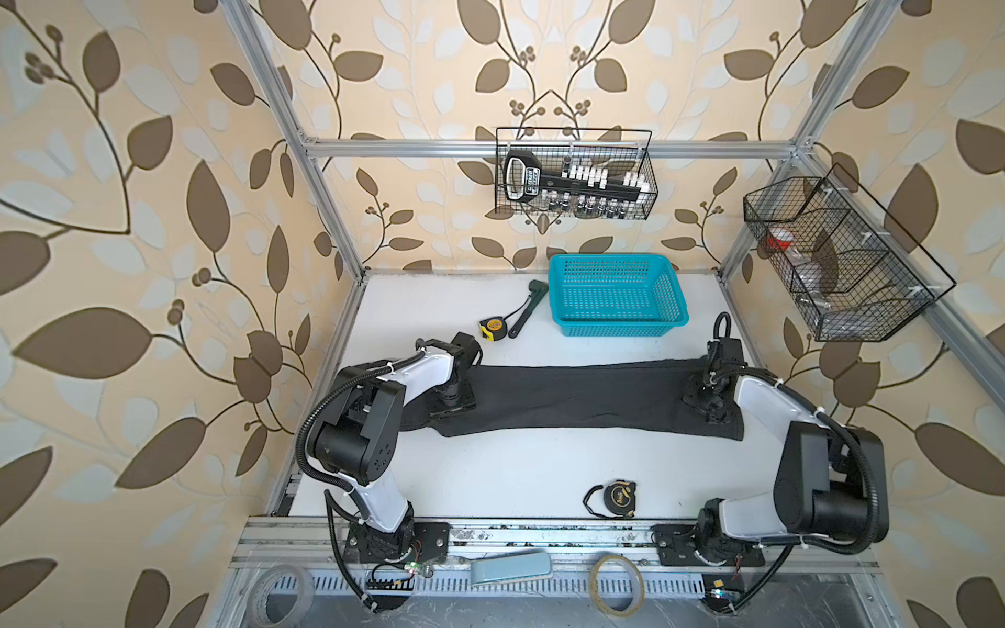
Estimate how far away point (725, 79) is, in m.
0.83
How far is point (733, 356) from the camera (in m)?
0.73
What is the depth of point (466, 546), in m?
0.76
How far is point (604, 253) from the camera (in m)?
1.22
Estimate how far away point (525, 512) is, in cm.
79.5
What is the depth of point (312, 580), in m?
0.72
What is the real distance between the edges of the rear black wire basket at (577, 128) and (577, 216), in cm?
21.4
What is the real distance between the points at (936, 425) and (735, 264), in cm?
66.5
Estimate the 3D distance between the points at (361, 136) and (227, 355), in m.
0.57
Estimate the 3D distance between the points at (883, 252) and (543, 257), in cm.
78.4
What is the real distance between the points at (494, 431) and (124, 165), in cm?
77.9
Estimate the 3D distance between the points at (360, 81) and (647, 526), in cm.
112.1
